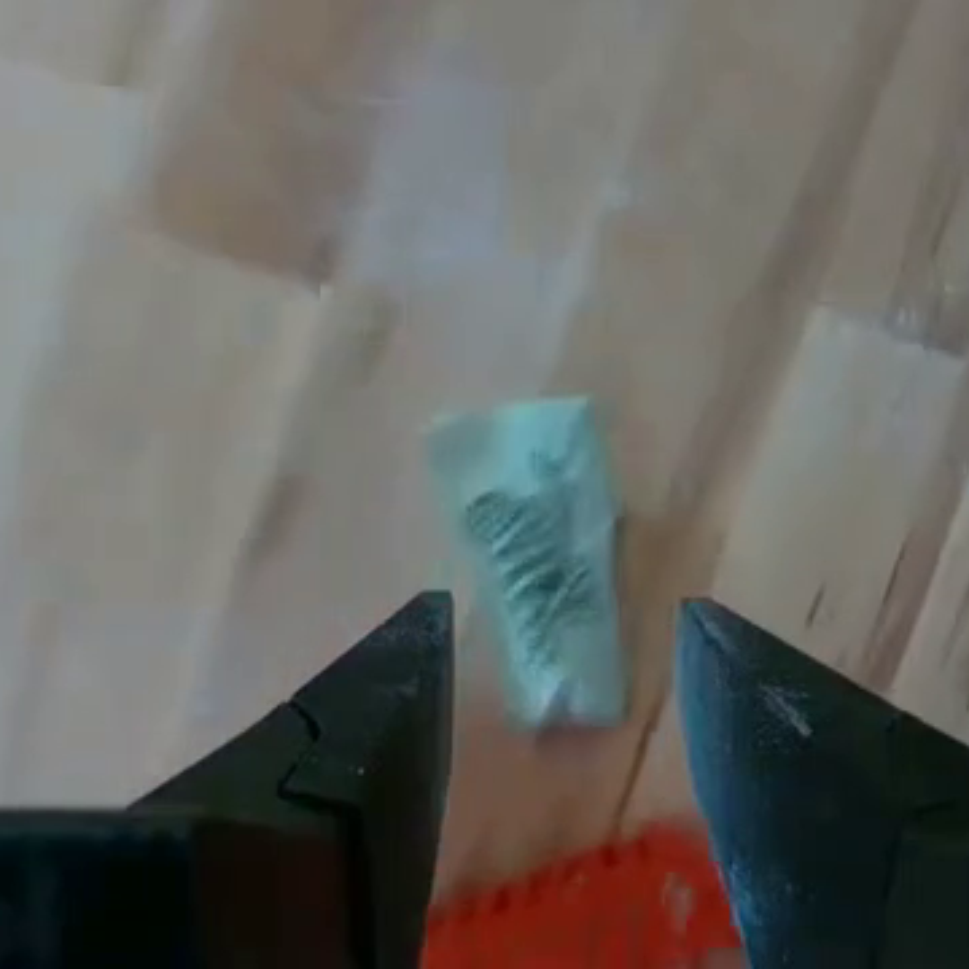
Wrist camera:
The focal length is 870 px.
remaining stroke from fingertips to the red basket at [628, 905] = 1.6 in
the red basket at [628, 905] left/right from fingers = right: 0.6 in
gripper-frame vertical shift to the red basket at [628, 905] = down: 3.2 in
